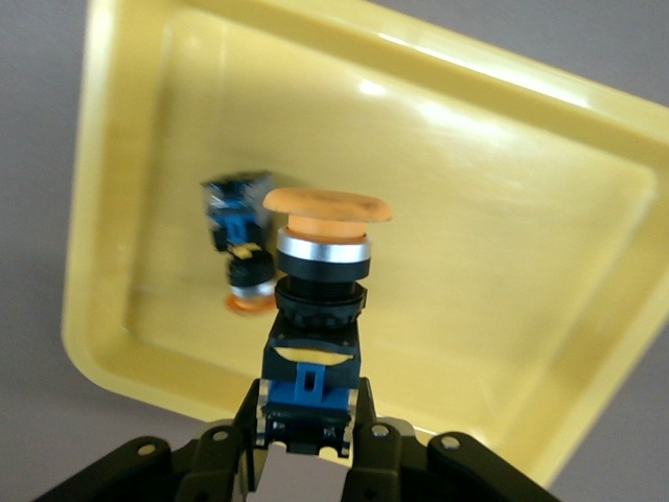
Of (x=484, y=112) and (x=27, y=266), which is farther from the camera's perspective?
(x=27, y=266)

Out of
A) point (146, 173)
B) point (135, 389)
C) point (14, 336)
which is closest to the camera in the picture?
point (146, 173)

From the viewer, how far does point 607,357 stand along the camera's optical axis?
234mm

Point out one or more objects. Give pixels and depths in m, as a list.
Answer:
- orange-capped button (315, 304): 0.117 m

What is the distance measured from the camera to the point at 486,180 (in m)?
0.23

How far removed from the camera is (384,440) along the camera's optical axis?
0.369 feet

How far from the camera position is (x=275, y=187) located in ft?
0.79

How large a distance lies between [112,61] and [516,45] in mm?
204

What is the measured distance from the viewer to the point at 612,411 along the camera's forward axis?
0.27 meters

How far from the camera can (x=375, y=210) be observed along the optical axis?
113 mm

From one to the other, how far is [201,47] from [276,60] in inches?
1.64

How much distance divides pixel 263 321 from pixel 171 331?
67 millimetres

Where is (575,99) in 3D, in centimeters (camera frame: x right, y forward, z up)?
(11.2, 18.9, 7.2)

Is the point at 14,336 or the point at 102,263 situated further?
the point at 14,336

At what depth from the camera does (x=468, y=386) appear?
277 millimetres

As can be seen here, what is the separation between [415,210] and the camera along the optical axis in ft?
0.78

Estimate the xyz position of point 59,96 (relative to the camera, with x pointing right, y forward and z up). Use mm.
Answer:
(-162, 234, 91)

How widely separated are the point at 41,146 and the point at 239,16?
0.15 metres
